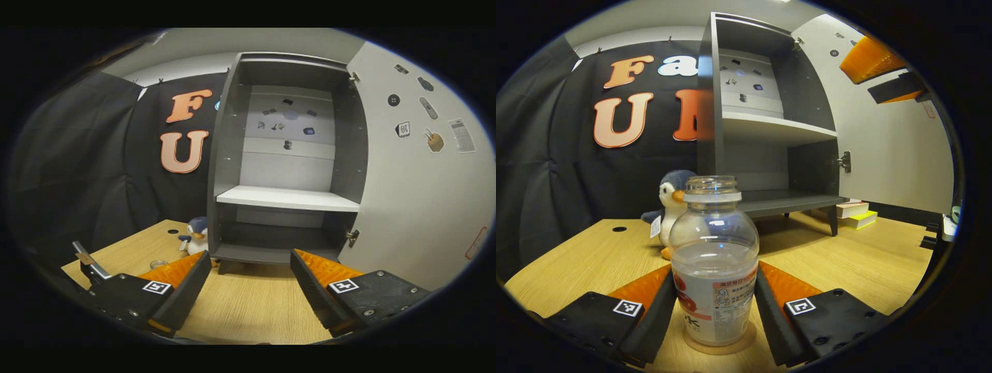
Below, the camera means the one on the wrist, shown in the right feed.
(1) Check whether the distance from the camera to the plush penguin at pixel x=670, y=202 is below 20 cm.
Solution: Nope
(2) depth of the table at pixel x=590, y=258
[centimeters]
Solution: Roughly 23.8 cm from the viewpoint.
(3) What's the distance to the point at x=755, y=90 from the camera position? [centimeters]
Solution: It's roughly 62.3 cm from the lens.
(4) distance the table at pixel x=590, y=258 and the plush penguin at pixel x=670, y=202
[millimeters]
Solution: Around 290 mm, point to point.
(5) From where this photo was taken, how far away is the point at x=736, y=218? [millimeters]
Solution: About 109 mm from the camera.
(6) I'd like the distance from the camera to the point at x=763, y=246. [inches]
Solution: Close to 16.8 in.
